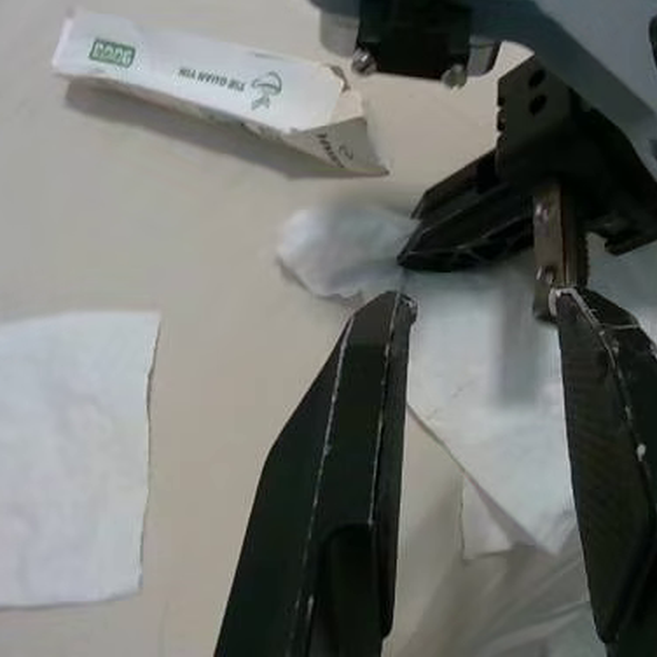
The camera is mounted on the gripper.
### What's the grasp width for the white vape packet?
33 mm.

### Please report the distance between the lens and the white vape packet.
280 mm.

